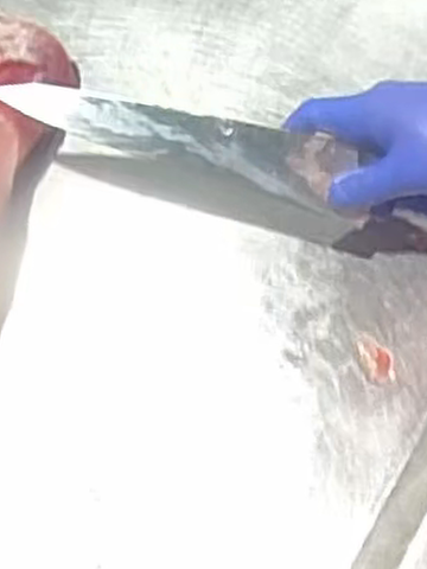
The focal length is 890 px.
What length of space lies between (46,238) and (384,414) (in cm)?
26.3

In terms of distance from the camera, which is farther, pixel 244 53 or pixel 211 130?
pixel 244 53

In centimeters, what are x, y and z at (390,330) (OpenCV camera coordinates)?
(11.4, 2.9, 58.5)

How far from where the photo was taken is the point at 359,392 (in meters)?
0.576

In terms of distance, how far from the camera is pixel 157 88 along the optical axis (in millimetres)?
652

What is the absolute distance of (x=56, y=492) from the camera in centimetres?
59.4

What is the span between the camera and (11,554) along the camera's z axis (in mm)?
583

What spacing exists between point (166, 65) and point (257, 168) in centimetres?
15.4

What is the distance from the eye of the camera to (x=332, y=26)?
2.156 ft

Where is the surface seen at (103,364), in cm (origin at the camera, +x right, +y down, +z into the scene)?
(-7.5, 5.4, 61.8)

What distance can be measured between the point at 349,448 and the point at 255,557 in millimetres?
87

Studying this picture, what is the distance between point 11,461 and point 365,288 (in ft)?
0.860

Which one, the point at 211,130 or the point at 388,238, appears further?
the point at 388,238

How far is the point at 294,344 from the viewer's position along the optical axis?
0.586m

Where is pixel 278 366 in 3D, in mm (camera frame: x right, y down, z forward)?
(41, 52, 583)

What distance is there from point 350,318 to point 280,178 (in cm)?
10.8

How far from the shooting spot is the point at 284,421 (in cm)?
57.8

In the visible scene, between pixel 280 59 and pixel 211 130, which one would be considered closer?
pixel 211 130

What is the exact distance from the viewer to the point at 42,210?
2.111 feet

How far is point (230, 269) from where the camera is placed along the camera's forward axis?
0.600m

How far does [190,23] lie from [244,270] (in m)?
0.204
